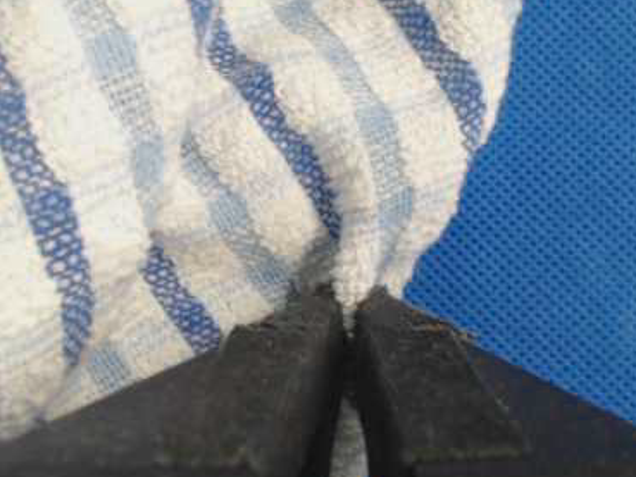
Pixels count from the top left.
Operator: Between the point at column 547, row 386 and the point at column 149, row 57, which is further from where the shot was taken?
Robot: The point at column 149, row 57.
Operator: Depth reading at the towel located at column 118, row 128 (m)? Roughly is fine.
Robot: 0.14 m.
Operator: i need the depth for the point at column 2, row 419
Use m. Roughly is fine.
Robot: 0.14 m.
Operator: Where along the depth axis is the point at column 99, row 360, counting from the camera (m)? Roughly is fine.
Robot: 0.15 m.
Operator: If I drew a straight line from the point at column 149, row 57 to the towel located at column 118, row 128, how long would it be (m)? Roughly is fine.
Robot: 0.01 m.
